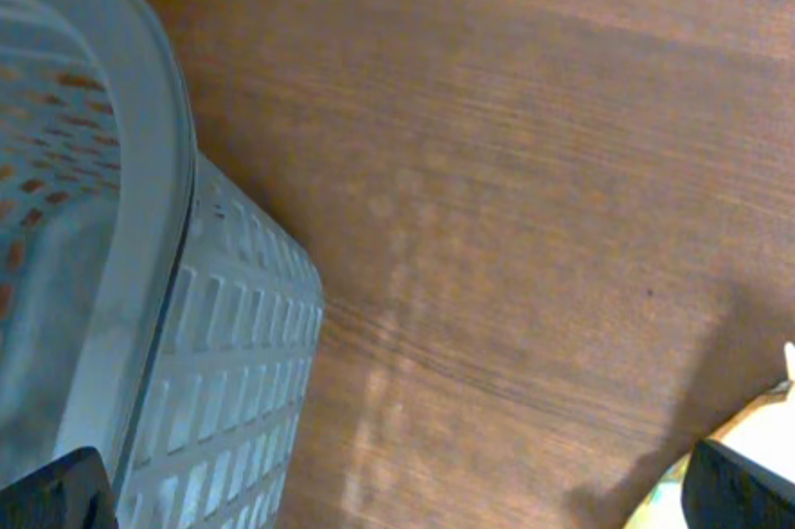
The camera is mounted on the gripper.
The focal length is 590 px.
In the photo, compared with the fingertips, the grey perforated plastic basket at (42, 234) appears higher.
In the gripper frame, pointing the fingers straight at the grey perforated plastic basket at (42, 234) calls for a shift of 10.8 inches left and 3.8 inches down.
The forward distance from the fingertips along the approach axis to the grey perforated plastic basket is 13.2 inches.
